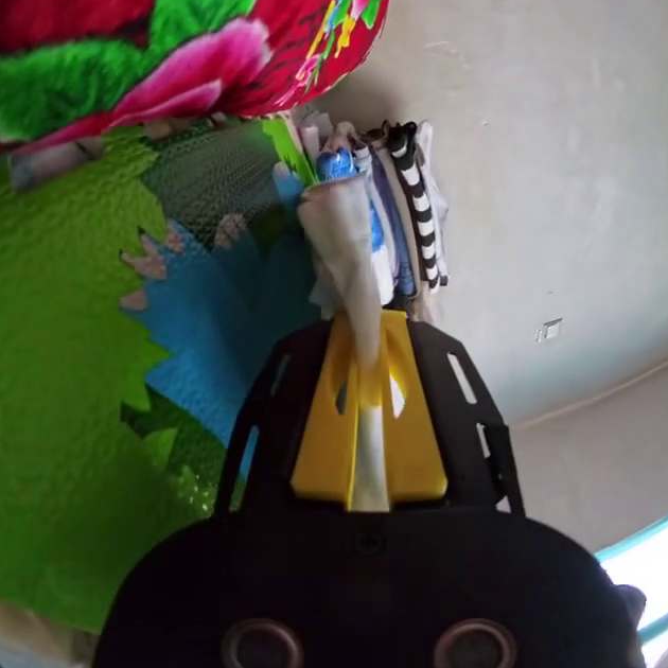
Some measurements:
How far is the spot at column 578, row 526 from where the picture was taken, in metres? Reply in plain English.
Along the camera's viewing axis, the spot at column 578, row 526 is 1.709 m out.

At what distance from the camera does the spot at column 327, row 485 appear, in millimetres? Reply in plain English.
The depth of the spot at column 327, row 485 is 65 mm.

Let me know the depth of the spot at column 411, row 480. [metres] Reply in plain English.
Measured from the camera, the spot at column 411, row 480 is 0.064 m away.

